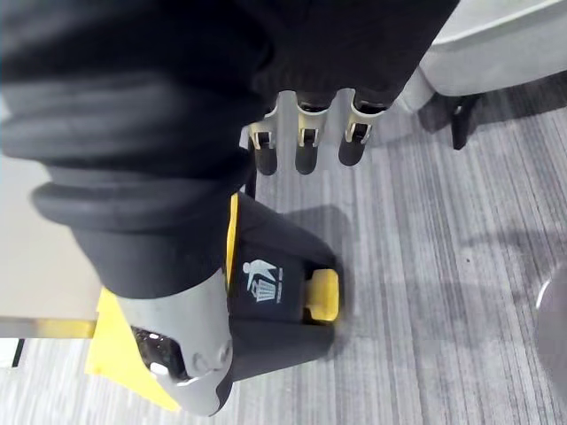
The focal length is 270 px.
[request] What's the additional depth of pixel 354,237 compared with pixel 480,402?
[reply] 25.4 cm
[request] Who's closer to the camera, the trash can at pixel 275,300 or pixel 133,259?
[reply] pixel 133,259
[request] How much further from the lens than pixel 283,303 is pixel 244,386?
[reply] 22.9 cm
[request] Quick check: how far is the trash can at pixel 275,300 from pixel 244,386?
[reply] 42.6 cm
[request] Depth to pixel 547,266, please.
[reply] 47.8 cm
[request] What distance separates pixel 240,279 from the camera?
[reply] 45.9 cm
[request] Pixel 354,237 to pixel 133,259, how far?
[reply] 72.4 cm
